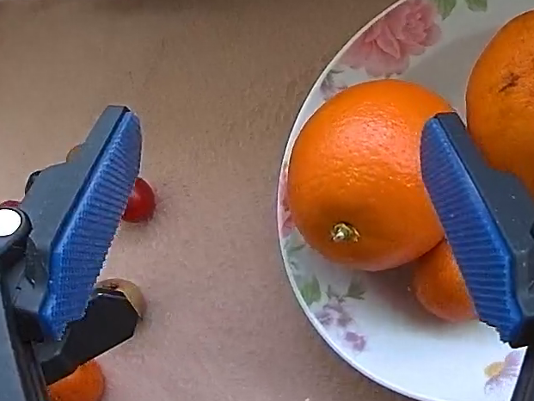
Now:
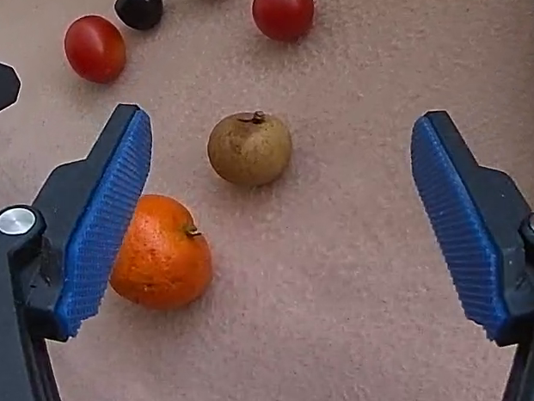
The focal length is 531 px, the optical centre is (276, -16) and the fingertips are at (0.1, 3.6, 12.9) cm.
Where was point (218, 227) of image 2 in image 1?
[104, 356]
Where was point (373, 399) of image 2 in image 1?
out of view
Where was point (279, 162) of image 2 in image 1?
[137, 311]
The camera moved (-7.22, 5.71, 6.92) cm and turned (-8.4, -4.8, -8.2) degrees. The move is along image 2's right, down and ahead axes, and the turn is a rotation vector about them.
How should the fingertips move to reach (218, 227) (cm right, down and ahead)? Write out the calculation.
Same point in image 1: (104, 356)
Lens distortion: too large to triangulate
Estimated depth ~ 18.2 cm
Right of the camera ~ -2.1 cm
Down from the camera ~ 9.0 cm
From the fingertips = (right, down, depth) - fingertips = (-2.1, 9.0, 18.2) - (0.1, 3.6, 12.9) = (-2.2, 5.4, 5.3) cm
Is that point where the fingertips would close? no
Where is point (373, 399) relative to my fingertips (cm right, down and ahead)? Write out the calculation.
Same point in image 1: out of view, so can't triangulate
Estimated depth ~ 12.0 cm
Right of the camera ~ 2.9 cm
Down from the camera ~ 12.3 cm
From the fingertips = (right, down, depth) - fingertips = (2.9, 12.3, 12.0) - (0.1, 3.6, 12.9) = (2.8, 8.7, -0.9) cm
Is that point where the fingertips would close? no
